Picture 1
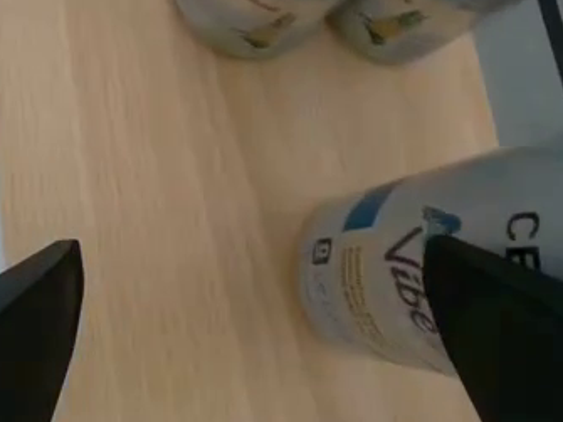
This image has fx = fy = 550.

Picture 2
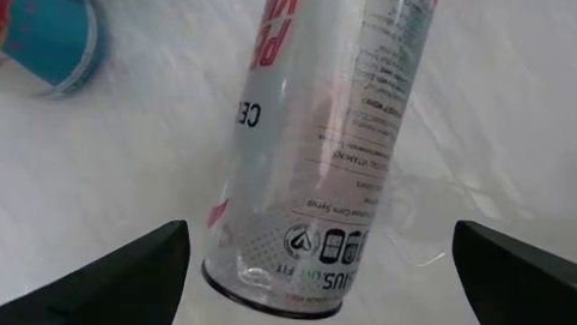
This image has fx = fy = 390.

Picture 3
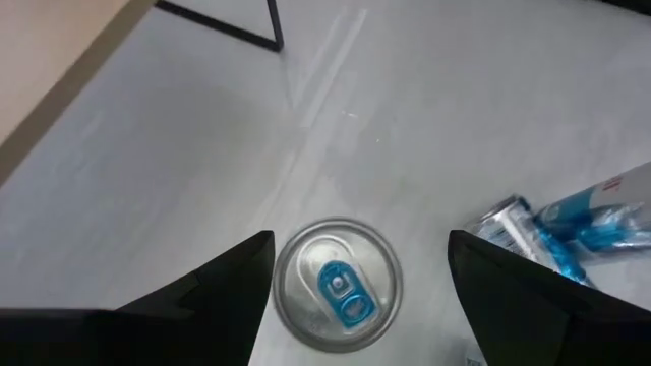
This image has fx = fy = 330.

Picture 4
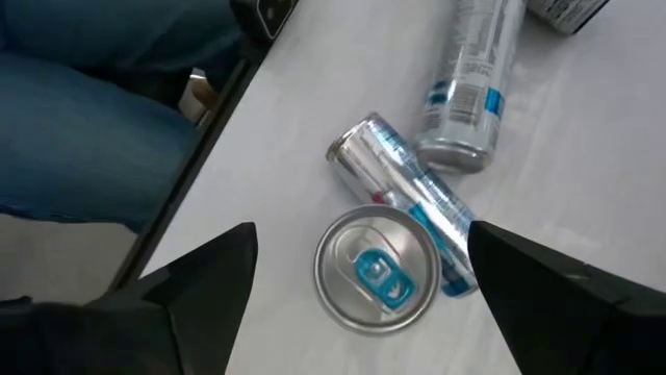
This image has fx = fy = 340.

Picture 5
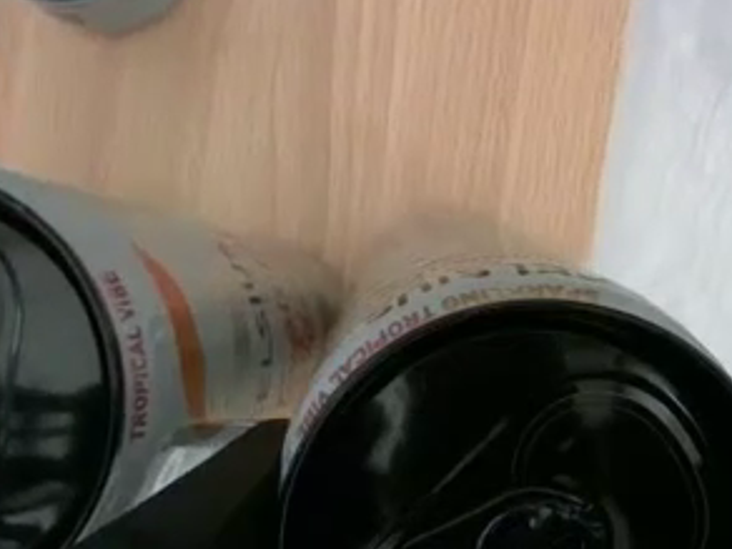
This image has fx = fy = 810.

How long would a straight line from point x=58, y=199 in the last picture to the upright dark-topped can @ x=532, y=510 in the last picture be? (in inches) Approximately 2.6 inches.
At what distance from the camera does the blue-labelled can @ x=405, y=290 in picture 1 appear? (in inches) Approximately 5.3 inches.
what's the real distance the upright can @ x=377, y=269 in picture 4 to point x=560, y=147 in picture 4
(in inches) Approximately 8.9 inches.
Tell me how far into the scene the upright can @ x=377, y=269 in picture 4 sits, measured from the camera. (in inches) Approximately 5.5 inches.
